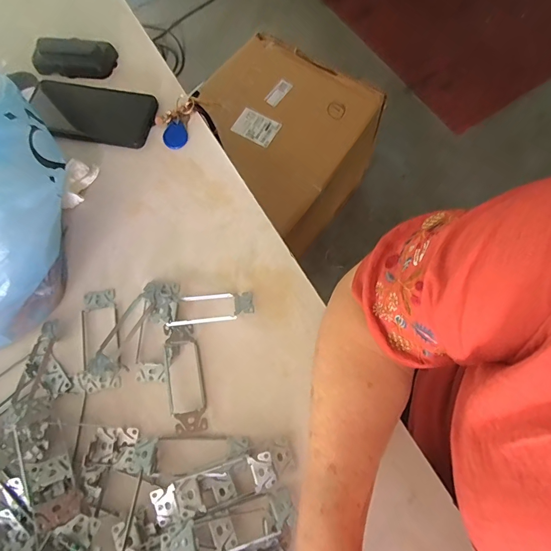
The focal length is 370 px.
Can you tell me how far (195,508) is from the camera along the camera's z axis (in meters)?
0.322

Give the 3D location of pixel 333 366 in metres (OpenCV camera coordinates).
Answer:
(0.047, 0.074, 0.305)

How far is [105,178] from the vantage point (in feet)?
1.497

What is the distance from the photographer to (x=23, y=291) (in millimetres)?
366

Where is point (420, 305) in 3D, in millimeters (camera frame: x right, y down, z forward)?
(100, 20, 258)

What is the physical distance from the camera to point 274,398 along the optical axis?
0.373m

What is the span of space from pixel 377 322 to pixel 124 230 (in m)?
0.303

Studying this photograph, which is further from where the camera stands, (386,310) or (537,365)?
(386,310)

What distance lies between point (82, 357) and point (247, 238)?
21.6 centimetres

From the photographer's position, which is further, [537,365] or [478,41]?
[478,41]

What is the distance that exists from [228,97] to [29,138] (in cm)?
66.0

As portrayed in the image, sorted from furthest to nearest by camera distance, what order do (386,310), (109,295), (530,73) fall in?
(530,73)
(109,295)
(386,310)

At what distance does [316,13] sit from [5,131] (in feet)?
4.922

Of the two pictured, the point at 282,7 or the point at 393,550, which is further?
the point at 282,7

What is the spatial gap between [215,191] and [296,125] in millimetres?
551

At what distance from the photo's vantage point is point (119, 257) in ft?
1.394

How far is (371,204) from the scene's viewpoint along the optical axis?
122.0 centimetres

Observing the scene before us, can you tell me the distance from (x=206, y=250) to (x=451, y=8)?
1536 mm

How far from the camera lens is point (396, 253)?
1.022 feet

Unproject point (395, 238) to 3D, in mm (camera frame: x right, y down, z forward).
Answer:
(102, -32, 317)

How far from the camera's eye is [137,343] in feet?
1.287

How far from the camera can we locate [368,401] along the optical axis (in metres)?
0.294

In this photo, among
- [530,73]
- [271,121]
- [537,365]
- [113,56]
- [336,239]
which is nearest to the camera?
[537,365]
